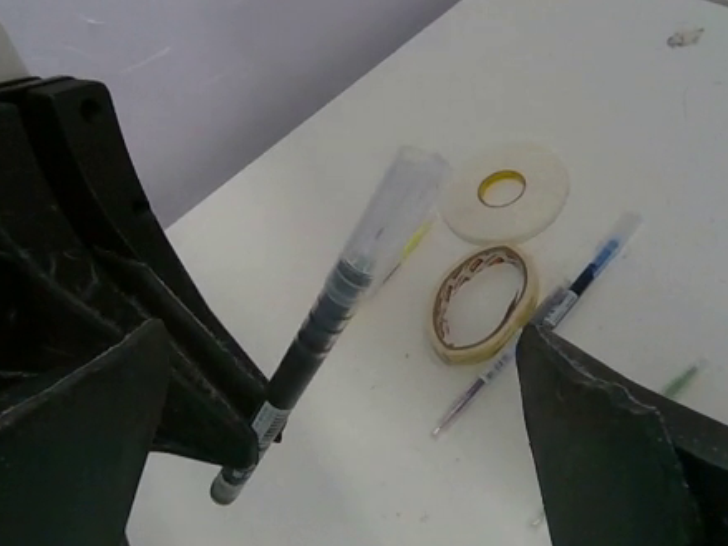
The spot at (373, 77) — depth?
The camera is separated from the spot at (373, 77) by 74.1 cm.
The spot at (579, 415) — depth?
The camera is separated from the spot at (579, 415) by 10.8 cm.
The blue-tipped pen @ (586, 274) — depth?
The camera is separated from the blue-tipped pen @ (586, 274) by 48.5 cm.
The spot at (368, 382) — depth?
The camera is separated from the spot at (368, 382) by 51.2 cm.
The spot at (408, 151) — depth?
The camera is separated from the spot at (408, 151) by 64.5 cm.
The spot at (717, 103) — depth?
The camera is separated from the spot at (717, 103) by 53.0 cm.
